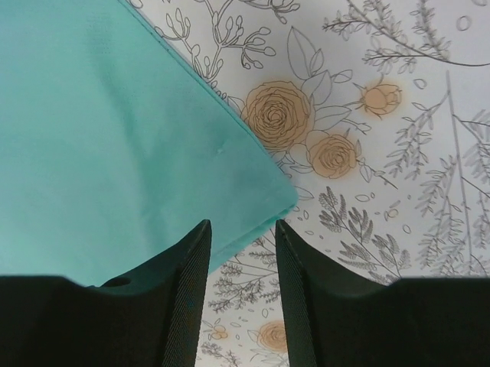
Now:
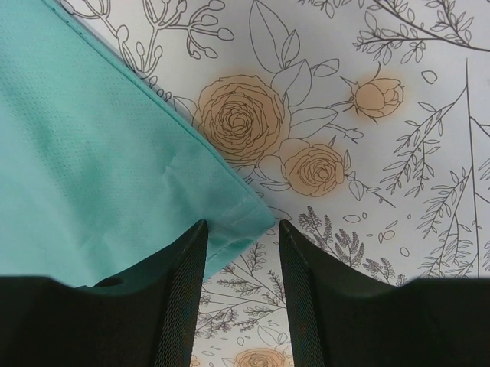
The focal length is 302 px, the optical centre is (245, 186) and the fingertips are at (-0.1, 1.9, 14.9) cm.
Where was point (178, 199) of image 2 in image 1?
[224, 178]
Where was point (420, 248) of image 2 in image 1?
[420, 225]
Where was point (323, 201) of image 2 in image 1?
[339, 182]
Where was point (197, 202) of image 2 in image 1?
[239, 181]
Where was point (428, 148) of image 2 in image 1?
[422, 139]
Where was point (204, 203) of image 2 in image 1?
[244, 182]
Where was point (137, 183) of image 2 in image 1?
[193, 163]
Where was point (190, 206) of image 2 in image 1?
[233, 184]
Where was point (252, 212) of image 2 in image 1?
[282, 191]
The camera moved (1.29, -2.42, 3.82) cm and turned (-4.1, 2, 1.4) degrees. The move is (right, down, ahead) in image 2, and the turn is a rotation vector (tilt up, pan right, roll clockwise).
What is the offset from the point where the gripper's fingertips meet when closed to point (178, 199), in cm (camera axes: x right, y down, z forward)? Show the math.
In image 1: (224, 178)
Lens distortion: small
Corrected for the turn = (224, 178) rotated by (4.1, -2, -1.4) degrees = (213, 157)
Parallax in y = 157 - 199 = -42 px
Pixels from centre = 157 - 186 = -29 px
Depth = (focal length × move down - pixels from centre × move ahead) / parallax = (302 × (-2.42) - (-29) × 3.82) / (-42) = (-730.84 - (-110.78)) / (-42) = -620.06 / (-42) = 14.8 cm
Right of the camera = (x - centre x) × depth / focal length = (178 - 245) × 14.8 / 302 = -3.3 cm
Down from the camera = (y - centre y) × depth / focal length = (199 - 186) × 14.8 / 302 = 0.6 cm
Offset = (right, down, depth) - fingertips = (-3.3, 0.6, 14.8) - (-0.1, 1.9, 14.9) = (-3.2, -1.3, -0.1) cm
Would closing now pinch that exact spot? maybe
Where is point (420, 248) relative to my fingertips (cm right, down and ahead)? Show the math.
In image 1: (420, 225)
Lens distortion: small
Corrected for the turn = (420, 225) rotated by (4.1, -2, -1.4) degrees = (406, 199)
Parallax in y = 199 - 248 = -49 px
Pixels from centre = 199 - 186 = 13 px
Depth = (focal length × move down - pixels from centre × move ahead) / parallax = (302 × (-2.42) - 13 × 3.82) / (-49) = (-730.84 - 49.66) / (-49) = -780.5 / (-49) = 15.9 cm
Right of the camera ≈ 9.4 cm
Down from the camera ≈ 3.3 cm
Offset = (right, down, depth) - fingertips = (9.4, 3.3, 15.9) - (-0.1, 1.9, 14.9) = (9.5, 1.4, 1.0) cm
Would closing now pinch that exact spot? no
